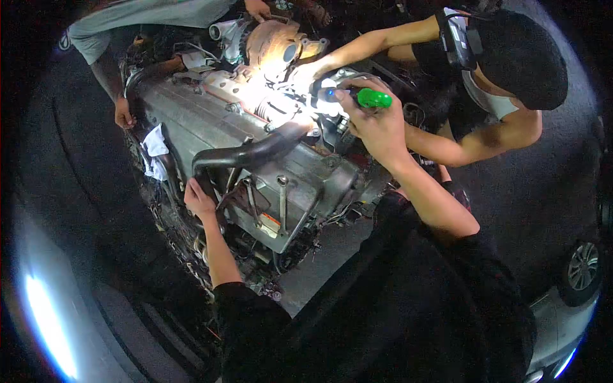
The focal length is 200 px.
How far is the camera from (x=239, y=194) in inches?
19.46

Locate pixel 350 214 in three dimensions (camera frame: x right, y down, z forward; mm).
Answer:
(187, 65, 984)

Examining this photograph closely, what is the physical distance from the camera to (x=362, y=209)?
0.95 m

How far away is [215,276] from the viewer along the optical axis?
15.96 inches

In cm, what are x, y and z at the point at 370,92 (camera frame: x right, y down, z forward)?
(7.3, -13.8, 21.4)

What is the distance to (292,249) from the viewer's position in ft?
4.54

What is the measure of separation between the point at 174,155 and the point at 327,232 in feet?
4.31

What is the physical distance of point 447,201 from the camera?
260 mm

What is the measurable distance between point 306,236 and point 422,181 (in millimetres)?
1247

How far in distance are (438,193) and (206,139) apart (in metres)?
0.52

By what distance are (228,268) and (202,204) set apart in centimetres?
17.8

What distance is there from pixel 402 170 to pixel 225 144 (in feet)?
1.36

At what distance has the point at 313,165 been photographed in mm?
468

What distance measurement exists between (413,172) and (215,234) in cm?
46.8

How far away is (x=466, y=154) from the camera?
15.41 inches

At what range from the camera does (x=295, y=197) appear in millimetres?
433

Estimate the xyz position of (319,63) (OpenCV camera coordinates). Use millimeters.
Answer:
(20, -439, 515)

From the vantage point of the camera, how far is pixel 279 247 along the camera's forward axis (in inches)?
23.19
